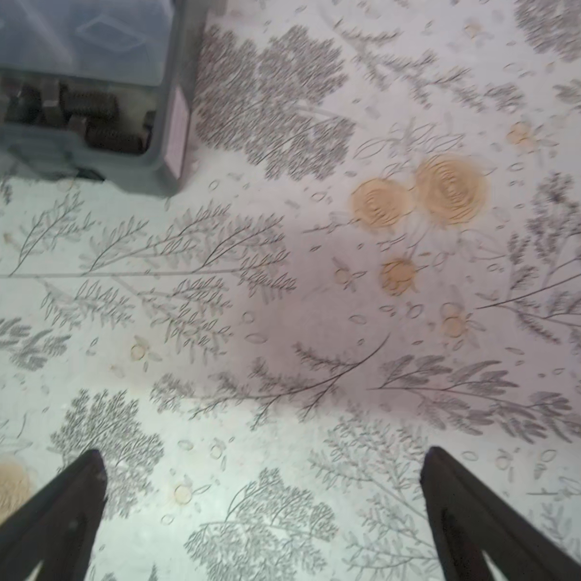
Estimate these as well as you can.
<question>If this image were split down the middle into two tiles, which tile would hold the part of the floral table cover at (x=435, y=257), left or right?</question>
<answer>right</answer>
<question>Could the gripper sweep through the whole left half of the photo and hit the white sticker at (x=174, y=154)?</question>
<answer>yes</answer>
